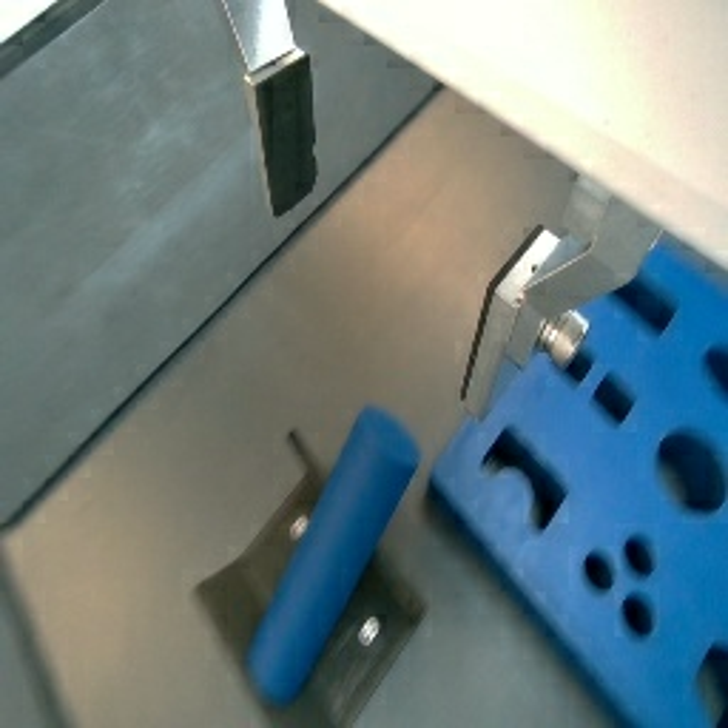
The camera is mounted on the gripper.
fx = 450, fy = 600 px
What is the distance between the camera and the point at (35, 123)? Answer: 34.6 centimetres.
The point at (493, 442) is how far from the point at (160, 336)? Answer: 29.1 centimetres.
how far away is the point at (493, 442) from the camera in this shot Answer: 30.5 centimetres.
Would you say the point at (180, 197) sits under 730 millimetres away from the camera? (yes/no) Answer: Yes.
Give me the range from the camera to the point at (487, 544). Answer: 28.4 centimetres.
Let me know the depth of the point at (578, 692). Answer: 29.3 centimetres.
